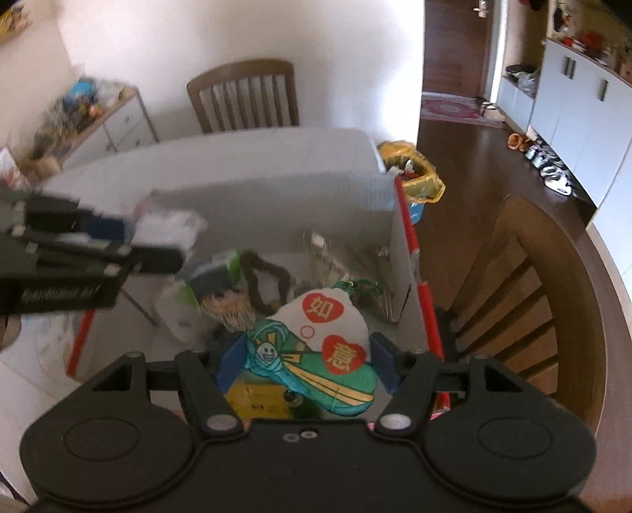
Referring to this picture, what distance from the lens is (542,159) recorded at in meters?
1.51

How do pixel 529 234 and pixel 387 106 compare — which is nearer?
pixel 529 234

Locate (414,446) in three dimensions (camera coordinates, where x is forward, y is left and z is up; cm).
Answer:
(4.9, -2.1, -3.6)

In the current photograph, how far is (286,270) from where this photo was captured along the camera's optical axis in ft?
1.05

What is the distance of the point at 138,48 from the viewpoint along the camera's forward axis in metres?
0.85

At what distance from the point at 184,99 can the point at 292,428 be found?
1436mm

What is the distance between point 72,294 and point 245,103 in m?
1.22

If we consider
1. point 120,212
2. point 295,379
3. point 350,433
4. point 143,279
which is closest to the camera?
point 350,433

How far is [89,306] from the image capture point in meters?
0.10

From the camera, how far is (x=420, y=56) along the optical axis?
2.900ft

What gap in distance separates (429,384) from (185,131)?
4.929 ft

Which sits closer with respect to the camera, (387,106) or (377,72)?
(377,72)

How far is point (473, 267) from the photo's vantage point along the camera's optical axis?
504 millimetres

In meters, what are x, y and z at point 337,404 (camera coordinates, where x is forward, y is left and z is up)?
(0.124, -0.013, -0.061)

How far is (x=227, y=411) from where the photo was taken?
6.1 cm

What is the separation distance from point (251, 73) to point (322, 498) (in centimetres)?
122.5

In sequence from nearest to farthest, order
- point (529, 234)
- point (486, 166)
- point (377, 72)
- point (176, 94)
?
1. point (529, 234)
2. point (377, 72)
3. point (176, 94)
4. point (486, 166)

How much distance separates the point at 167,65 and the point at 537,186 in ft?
7.29

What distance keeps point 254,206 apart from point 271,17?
1.03 m

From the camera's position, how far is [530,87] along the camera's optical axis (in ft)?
4.80

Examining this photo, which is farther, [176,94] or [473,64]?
[473,64]

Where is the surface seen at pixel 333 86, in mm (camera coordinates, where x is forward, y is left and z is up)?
(1049, -99, 757)

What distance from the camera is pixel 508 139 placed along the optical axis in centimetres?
182.1
